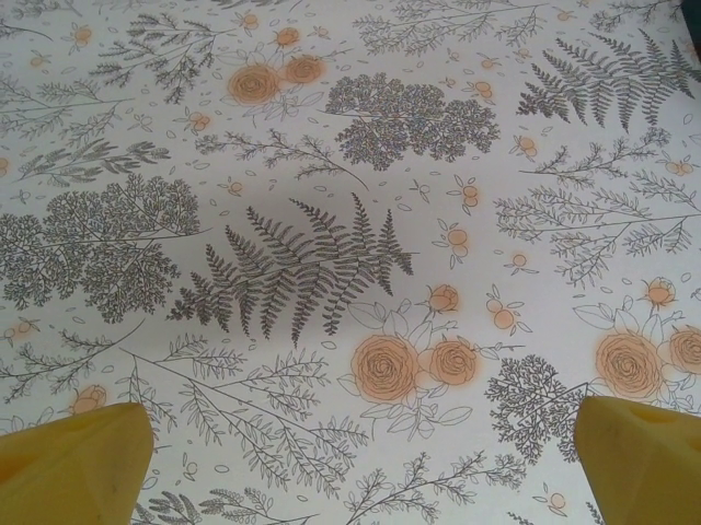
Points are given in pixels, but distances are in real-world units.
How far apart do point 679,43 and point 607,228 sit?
195 mm

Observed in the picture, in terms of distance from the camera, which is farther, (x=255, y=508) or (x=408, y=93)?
(x=408, y=93)

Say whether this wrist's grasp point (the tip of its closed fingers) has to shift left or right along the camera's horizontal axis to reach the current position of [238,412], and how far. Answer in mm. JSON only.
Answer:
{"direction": "left", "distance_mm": 69}

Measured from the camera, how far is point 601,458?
8.5 centimetres

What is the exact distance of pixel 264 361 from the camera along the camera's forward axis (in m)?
0.26

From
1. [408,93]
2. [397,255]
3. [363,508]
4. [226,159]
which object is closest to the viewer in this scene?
[363,508]

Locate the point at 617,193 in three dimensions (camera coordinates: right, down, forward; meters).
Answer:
(0.185, -0.050, 0.298)

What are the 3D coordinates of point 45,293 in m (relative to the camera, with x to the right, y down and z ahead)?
(-0.199, 0.020, 0.272)

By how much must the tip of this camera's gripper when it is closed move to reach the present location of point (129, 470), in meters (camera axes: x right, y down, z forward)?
(-0.048, 0.008, -0.007)

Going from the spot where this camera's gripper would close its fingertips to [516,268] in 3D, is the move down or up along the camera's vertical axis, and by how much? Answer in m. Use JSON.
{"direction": "up", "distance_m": 0.031}

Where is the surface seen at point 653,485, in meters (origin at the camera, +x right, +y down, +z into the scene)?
(0.050, 0.037, 0.070)

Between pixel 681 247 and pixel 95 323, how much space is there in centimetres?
38.5

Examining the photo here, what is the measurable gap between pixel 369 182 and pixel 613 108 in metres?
0.20

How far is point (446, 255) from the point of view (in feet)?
0.92

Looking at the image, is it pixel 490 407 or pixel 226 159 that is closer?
pixel 490 407

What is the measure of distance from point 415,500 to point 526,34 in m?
0.36

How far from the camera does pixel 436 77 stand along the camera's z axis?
0.34 metres

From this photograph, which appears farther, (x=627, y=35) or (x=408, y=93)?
(x=627, y=35)

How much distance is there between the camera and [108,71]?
339mm

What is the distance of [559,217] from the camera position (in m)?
0.29

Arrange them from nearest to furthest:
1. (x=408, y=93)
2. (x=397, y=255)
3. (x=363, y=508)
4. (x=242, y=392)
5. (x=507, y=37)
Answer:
1. (x=363, y=508)
2. (x=242, y=392)
3. (x=397, y=255)
4. (x=408, y=93)
5. (x=507, y=37)

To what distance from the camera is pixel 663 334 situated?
26.2cm

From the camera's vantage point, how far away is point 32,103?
1.076ft

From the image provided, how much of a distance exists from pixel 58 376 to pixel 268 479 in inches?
5.56

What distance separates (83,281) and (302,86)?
210 mm

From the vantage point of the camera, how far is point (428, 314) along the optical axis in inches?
10.49

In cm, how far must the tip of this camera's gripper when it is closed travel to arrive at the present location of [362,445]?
16.1
